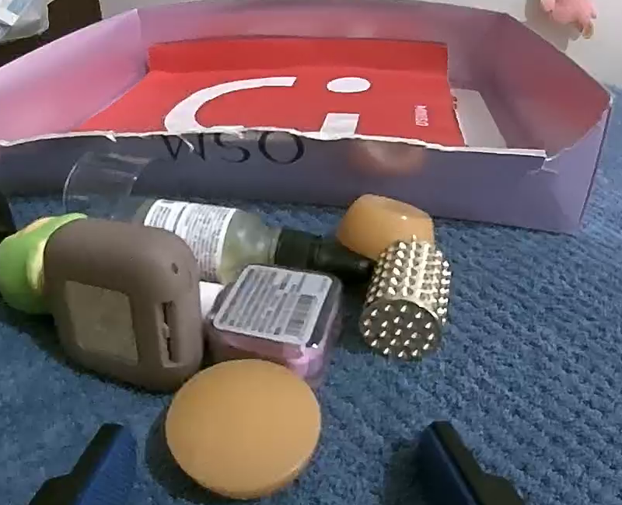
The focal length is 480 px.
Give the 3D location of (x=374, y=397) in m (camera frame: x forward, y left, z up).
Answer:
(0.131, -0.019, -0.041)

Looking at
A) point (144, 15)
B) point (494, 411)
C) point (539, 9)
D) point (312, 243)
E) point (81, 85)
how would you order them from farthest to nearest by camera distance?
point (539, 9)
point (144, 15)
point (81, 85)
point (312, 243)
point (494, 411)

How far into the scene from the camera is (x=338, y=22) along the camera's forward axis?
14.02 inches

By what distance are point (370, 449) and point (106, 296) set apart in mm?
82

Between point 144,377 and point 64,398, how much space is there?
30 millimetres

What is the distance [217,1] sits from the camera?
1.167ft

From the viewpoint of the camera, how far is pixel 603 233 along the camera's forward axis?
7.91 inches

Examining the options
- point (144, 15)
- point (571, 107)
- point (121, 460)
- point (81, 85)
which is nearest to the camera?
point (121, 460)

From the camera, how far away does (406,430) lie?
0.122 meters

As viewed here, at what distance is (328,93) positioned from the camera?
33.6 centimetres

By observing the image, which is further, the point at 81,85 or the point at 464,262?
the point at 81,85

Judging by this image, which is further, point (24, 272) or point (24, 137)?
point (24, 137)

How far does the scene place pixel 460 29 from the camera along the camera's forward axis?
1.120ft

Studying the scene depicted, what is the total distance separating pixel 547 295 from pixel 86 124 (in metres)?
0.309

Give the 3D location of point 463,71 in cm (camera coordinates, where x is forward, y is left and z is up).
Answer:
(36.1, -12.7, 15.2)

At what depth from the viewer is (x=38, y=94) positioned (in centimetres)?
26.0

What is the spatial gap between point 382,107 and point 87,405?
261 mm

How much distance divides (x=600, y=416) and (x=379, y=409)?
0.072 meters

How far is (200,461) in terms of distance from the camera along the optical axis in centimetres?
9.8

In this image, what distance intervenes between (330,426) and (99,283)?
73 mm

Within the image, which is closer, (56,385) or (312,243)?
(56,385)

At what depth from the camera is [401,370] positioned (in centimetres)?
13.8

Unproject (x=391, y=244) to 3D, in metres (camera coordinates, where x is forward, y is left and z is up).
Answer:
(0.157, -0.027, 0.003)
